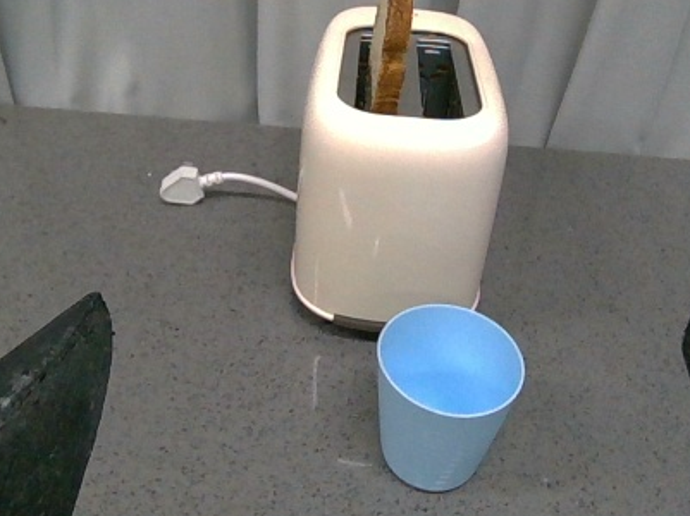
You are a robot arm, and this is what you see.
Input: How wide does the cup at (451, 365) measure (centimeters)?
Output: Roughly 7.2cm.
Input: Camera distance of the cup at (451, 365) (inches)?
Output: Roughly 16.2in.
